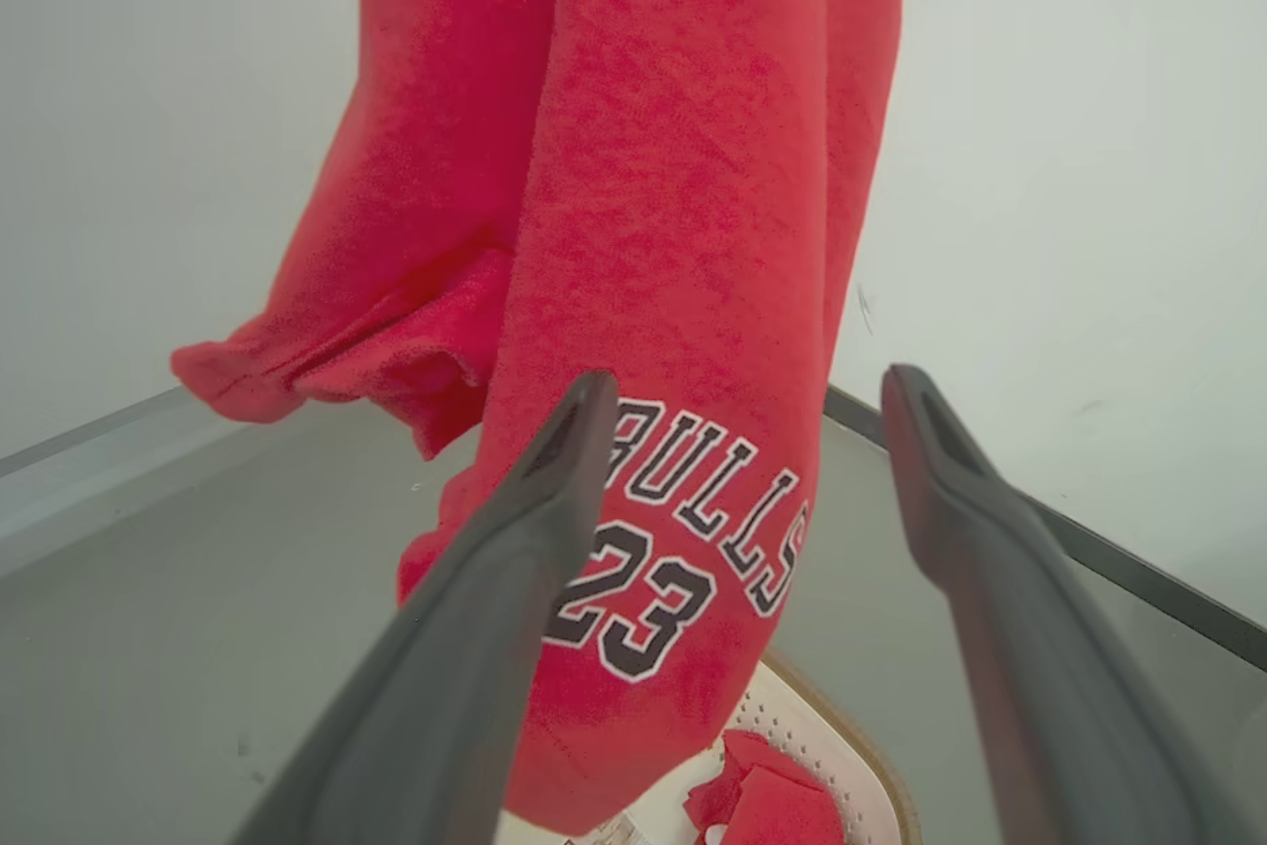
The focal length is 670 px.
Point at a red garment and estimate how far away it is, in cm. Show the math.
Position in the image: (764, 798)
Edges: (690, 792), (828, 792)
Apparent span = 828 - 690 = 138 px
Actual span ≈ 9.0 cm
Distance = focal length * actual span / apparent span = 670 * 9.0 / 138 = 43.7 cm
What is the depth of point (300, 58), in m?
0.652
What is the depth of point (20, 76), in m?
0.515
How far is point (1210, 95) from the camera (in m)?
0.512
